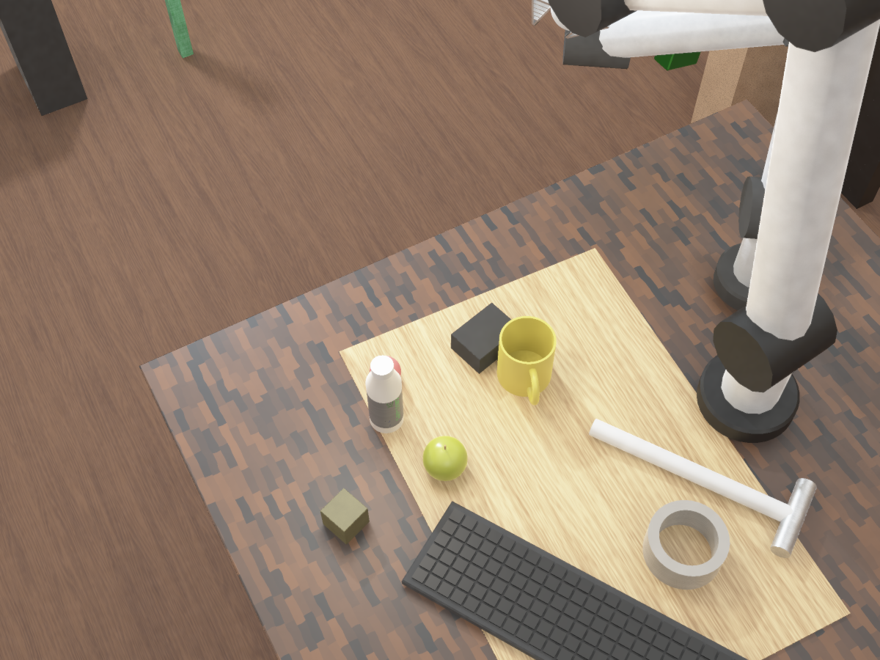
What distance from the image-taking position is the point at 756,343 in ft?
4.664

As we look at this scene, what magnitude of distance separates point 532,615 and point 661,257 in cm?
61.8

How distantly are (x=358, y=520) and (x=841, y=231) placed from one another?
2.929 feet

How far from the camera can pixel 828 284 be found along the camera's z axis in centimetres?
174.2

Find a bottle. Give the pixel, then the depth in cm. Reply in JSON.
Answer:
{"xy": [384, 395], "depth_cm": 151.6}

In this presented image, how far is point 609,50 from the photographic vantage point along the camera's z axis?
5.313 feet

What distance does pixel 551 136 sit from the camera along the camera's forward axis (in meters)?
2.873

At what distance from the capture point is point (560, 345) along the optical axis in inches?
66.16

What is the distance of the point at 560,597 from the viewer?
1.455 metres

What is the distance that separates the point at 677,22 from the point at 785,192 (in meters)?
0.380

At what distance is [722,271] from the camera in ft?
5.619

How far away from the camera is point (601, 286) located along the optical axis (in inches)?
68.43

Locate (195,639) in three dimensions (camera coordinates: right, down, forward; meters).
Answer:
(-0.466, 0.591, 2.180)

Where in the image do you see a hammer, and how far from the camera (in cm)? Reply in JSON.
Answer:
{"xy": [721, 485], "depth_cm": 153.2}

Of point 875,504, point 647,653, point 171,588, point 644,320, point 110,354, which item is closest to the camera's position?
point 647,653

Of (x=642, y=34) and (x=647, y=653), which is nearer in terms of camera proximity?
(x=647, y=653)

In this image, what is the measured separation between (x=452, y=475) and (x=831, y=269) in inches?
27.15

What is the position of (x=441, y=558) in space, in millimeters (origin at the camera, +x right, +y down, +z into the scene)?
(1, 297, 1484)

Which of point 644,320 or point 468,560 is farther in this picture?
point 644,320
